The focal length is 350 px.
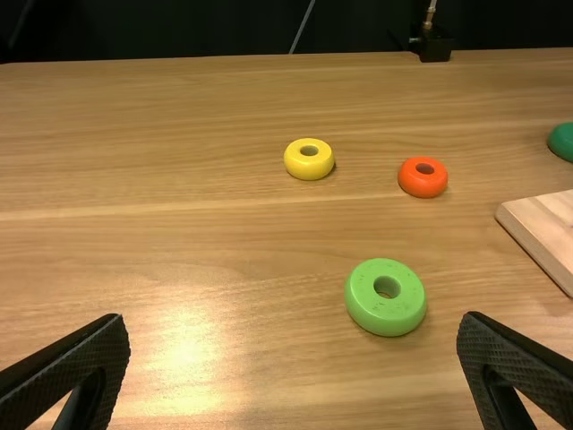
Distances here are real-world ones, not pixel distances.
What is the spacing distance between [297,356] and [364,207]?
14.5cm

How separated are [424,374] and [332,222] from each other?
133 mm

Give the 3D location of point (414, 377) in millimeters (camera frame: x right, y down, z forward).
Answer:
(73, 96, 203)

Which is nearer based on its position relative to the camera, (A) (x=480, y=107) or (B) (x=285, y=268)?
(B) (x=285, y=268)

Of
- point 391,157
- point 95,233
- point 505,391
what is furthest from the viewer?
point 391,157

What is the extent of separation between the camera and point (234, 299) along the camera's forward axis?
0.241m

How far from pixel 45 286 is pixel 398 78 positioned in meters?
0.485

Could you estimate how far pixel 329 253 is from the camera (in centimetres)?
27.1

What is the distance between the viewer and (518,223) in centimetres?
27.0

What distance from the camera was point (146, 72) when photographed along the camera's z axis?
517 millimetres

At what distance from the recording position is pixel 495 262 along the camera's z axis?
263mm

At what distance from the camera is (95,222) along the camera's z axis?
0.964ft

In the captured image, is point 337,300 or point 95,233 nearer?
point 337,300

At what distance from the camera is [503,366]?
66 millimetres

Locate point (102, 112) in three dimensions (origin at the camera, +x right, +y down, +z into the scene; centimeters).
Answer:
(-23.1, -12.5, 42.9)

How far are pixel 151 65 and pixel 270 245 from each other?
41.0 cm

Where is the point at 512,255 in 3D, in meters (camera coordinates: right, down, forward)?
(0.172, 0.033, 0.268)

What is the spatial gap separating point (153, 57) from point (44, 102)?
0.604 ft

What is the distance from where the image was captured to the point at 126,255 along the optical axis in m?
0.268

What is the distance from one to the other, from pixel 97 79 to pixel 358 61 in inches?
15.36

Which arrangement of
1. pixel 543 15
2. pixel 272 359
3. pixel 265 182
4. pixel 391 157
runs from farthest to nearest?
1. pixel 543 15
2. pixel 391 157
3. pixel 265 182
4. pixel 272 359

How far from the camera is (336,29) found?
56.1cm

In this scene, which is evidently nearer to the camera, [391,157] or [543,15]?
[391,157]
